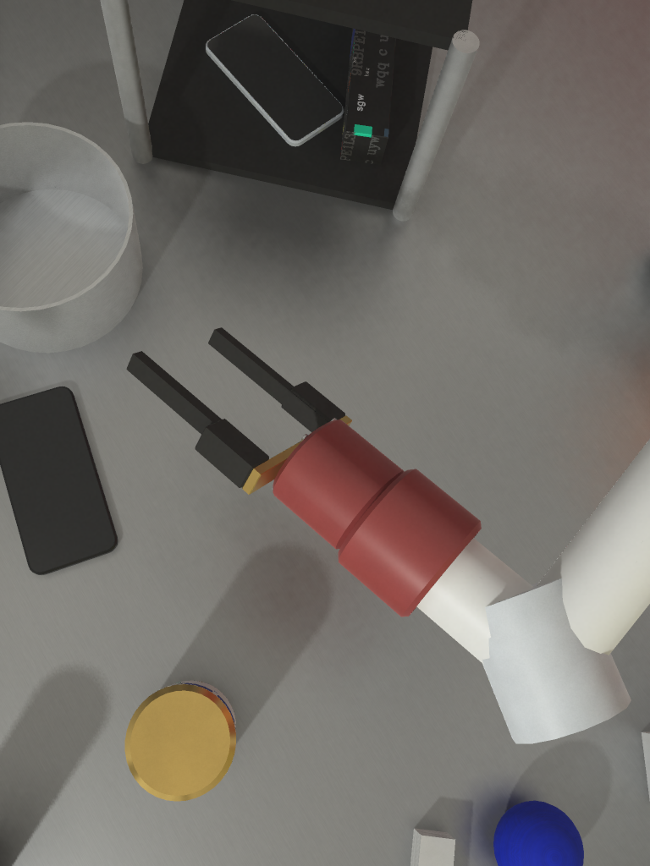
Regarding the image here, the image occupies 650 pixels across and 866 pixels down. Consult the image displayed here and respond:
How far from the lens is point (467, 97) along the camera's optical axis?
2.746 feet

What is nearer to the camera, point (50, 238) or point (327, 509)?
point (327, 509)

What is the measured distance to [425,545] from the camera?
436 mm

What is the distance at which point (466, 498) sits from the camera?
2.366 ft

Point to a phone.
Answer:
(53, 482)

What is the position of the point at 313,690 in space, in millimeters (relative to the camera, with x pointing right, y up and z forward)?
(-9, -211, 664)

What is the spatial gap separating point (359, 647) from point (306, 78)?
0.546 m

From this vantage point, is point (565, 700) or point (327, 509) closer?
point (565, 700)

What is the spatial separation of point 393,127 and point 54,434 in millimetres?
442

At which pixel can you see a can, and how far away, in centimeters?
(181, 741), 54.1 centimeters

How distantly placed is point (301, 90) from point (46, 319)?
350 mm

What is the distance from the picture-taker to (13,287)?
0.726 meters

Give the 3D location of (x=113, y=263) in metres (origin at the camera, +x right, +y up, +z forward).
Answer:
(-0.168, 0.135, 0.644)

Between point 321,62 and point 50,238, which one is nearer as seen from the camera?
point 50,238

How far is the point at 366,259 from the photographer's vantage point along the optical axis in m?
0.775

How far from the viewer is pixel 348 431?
1.579 ft

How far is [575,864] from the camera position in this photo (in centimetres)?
59.2

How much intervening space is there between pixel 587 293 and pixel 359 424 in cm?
26.6

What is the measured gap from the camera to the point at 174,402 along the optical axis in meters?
0.472
